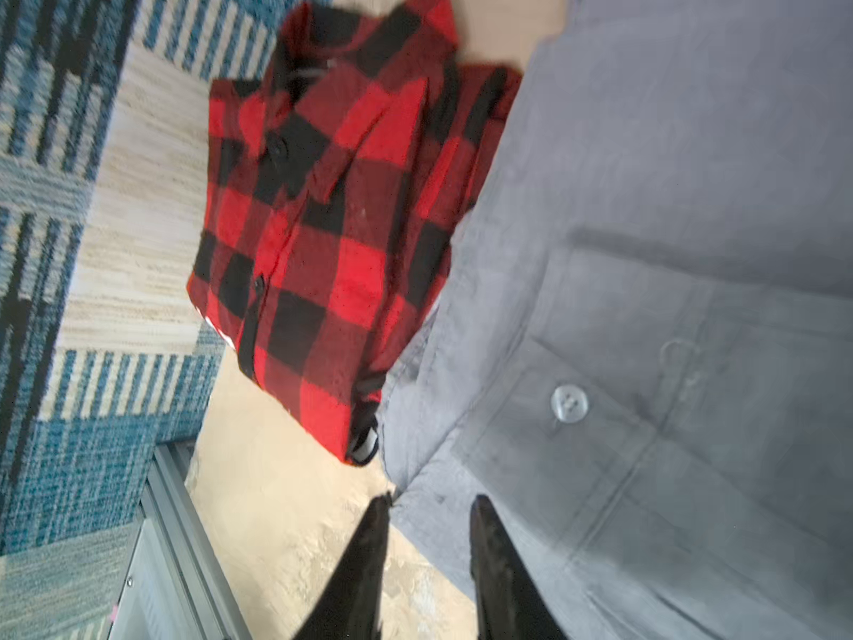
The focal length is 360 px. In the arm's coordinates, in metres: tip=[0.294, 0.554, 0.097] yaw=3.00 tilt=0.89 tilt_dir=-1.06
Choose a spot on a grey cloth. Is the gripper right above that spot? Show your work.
Grey cloth: at (699, 254)
Going straight down, the gripper lands at: (508, 482)
Error right in the image ≈ 0.066 m
Error up in the image ≈ 0.072 m
Image right, in the arm's axes = (cos(yaw), sin(yaw)) = (cos(3.00), sin(3.00)) = (-0.990, 0.141)
Image up, in the arm's axes = (-sin(yaw), cos(yaw)) = (-0.141, -0.990)
Move = error right × image right + error up × image up = 0.066 × (-0.990, 0.141) + 0.072 × (-0.141, -0.990) = (-0.075, -0.062) m
Goal = tip + move = (0.294, 0.554) + (-0.075, -0.062) = (0.219, 0.492) m
Distance to move = √((-0.075)² + (-0.062)²) = 0.097 m
Lined up (within 0.02 m)? 0.097 ≥ 0.02, so no
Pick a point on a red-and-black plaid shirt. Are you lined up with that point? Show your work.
Red-and-black plaid shirt: at (351, 152)
Going straight down, the gripper lands at: (508, 482)
Error right in the image ≈ -0.066 m
Error up in the image ≈ 0.141 m
Image right, in the arm's axes = (cos(yaw), sin(yaw)) = (cos(3.00), sin(3.00)) = (-0.990, 0.141)
Image up, in the arm's axes = (-sin(yaw), cos(yaw)) = (-0.141, -0.990)
Move = error right × image right + error up × image up = -0.066 × (-0.990, 0.141) + 0.141 × (-0.141, -0.990) = (0.045, -0.149) m
Goal = tip + move = (0.294, 0.554) + (0.045, -0.149) = (0.339, 0.405) m
Distance to move = √(0.045² + (-0.149)²) = 0.156 m
Lined up (within 0.02 m)? 0.156 ≥ 0.02, so no
